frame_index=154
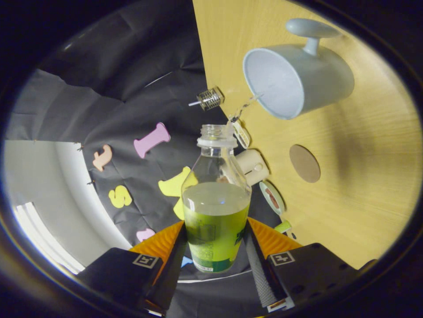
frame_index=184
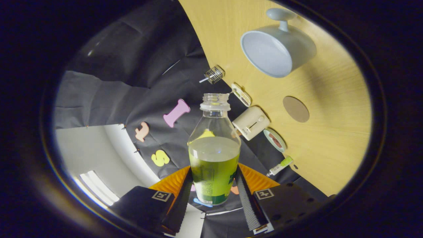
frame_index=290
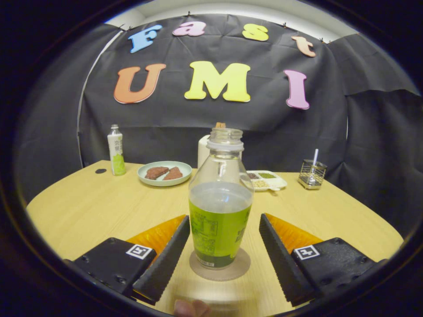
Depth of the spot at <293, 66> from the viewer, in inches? about 21.9 inches
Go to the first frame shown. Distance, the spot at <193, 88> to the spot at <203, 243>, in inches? about 37.7 inches
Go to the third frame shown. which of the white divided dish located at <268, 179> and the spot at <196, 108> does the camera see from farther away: the spot at <196, 108>
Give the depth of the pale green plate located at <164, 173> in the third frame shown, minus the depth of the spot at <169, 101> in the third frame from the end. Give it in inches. -13.6 inches
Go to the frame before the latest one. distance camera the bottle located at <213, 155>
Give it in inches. about 3.9 inches
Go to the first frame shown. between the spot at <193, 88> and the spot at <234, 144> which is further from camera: the spot at <193, 88>
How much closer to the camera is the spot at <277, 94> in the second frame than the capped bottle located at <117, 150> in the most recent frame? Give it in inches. 5.6 inches
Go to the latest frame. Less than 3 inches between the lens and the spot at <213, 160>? no
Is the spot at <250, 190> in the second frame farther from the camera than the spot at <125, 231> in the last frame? no
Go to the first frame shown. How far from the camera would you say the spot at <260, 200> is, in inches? about 30.3 inches
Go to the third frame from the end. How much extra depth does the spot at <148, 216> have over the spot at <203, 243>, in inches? about 31.6 inches
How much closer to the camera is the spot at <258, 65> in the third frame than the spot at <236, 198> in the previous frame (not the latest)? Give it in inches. 8.0 inches
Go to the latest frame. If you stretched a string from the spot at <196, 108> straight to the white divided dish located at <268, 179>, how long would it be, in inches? about 18.7 inches
